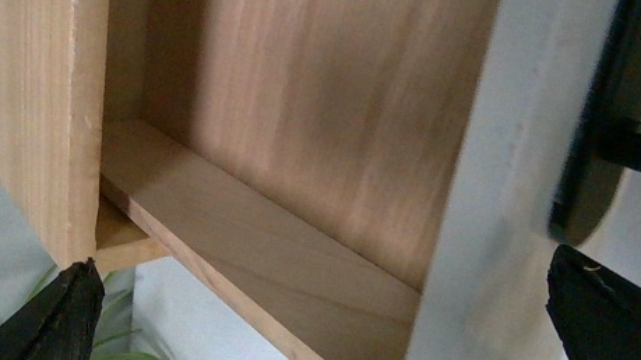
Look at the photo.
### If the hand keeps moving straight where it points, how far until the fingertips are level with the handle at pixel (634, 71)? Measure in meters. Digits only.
0.008

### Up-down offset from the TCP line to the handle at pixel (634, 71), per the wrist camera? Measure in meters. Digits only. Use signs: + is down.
-0.032

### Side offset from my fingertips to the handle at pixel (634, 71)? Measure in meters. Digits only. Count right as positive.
+0.055

